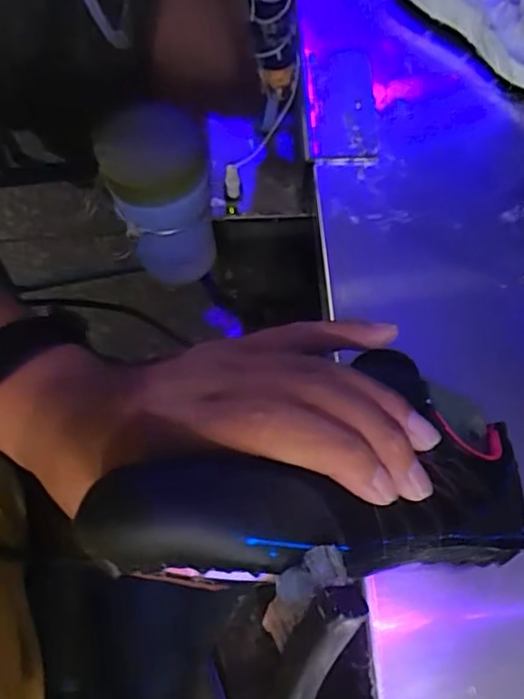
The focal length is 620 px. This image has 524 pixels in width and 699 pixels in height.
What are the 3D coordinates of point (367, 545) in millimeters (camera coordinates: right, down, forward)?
(37, 68, 206)

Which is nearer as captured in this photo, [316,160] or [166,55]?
[316,160]

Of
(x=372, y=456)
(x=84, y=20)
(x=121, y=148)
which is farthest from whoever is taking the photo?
(x=84, y=20)

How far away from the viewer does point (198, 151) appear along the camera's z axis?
0.470 meters

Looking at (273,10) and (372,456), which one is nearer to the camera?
(372,456)

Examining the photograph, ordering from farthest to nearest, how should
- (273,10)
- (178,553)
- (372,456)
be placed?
1. (273,10)
2. (372,456)
3. (178,553)

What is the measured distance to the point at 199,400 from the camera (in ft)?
0.738

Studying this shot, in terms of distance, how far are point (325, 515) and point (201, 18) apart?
508 mm

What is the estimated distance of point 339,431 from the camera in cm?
20.6

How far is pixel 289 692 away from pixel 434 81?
393 mm

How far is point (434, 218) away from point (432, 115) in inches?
2.97

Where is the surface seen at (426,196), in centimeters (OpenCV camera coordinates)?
(10.6, -9.6, 39.7)

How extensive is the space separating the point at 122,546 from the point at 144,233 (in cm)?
33.8

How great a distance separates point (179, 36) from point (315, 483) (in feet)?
1.626

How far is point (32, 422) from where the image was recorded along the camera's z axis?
268mm

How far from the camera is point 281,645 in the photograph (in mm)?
186

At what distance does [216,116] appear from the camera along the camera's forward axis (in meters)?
0.498

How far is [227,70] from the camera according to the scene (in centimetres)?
57.3

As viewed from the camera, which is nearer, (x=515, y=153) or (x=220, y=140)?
(x=515, y=153)

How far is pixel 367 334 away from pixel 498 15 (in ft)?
0.943

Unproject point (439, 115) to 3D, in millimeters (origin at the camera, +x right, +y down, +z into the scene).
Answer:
(119, -153, 415)

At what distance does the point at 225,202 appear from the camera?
463 millimetres

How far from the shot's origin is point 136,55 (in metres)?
0.582
